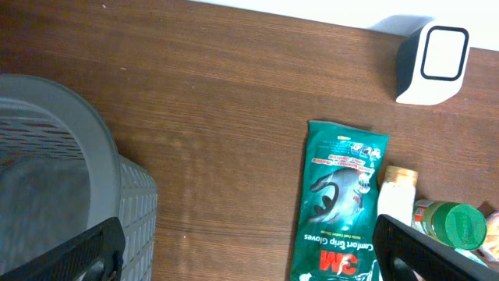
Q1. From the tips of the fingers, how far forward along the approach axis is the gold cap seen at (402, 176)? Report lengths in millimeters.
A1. about 275 mm

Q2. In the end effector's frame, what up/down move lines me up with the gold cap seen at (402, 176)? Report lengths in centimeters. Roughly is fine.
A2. 16 cm down

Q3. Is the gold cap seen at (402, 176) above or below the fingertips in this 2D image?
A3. above

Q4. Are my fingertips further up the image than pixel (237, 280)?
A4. yes

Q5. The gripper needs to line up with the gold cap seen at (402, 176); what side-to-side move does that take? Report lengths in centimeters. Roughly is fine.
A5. 25 cm right

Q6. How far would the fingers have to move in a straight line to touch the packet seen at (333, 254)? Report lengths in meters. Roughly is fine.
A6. about 0.37 m

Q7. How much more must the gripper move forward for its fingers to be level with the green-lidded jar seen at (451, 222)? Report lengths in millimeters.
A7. about 206 mm

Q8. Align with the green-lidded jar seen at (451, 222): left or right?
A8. right

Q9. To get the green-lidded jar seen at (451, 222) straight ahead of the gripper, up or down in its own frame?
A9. down

